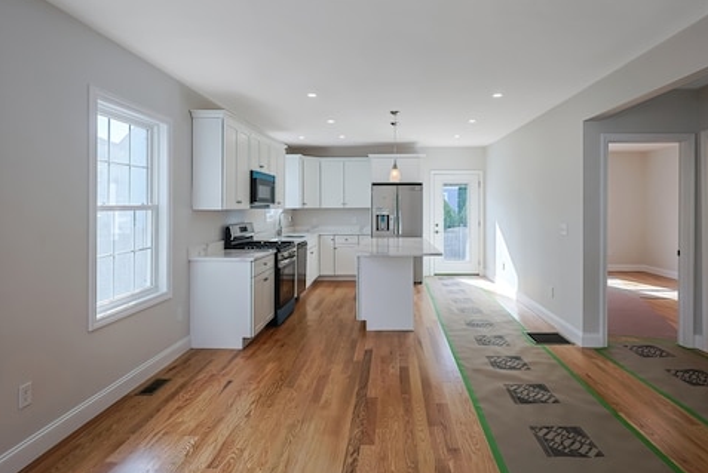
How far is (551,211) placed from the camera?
458 cm

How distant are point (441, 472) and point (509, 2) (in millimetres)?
2610

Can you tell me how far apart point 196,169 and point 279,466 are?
2.92 meters

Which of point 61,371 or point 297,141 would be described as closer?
point 61,371

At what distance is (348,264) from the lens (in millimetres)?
7544

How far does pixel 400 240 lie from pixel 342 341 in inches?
68.9

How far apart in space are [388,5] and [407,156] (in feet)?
15.7

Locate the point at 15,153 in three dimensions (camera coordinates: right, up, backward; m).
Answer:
(-1.80, 0.45, -2.24)

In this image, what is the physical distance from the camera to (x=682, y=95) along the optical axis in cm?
365

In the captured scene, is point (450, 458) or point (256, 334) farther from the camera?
point (256, 334)

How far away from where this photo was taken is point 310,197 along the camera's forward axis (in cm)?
760

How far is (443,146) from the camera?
7.57 meters

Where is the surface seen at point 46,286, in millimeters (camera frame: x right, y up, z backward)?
(-1787, -286, -2487)

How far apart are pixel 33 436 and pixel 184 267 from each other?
183cm

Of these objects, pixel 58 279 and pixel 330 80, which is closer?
pixel 58 279

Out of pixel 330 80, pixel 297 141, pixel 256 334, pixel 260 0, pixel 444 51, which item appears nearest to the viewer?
pixel 260 0

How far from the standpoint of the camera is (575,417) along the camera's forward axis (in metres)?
2.64

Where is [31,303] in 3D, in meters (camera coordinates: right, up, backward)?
(-1.79, -0.36, -2.39)

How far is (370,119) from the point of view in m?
5.27

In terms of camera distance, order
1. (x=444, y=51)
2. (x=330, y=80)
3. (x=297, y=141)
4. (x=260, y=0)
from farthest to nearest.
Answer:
(x=297, y=141) > (x=330, y=80) > (x=444, y=51) > (x=260, y=0)

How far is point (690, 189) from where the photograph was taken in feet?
12.2

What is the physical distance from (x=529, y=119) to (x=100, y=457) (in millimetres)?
5403

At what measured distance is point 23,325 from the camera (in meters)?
2.34
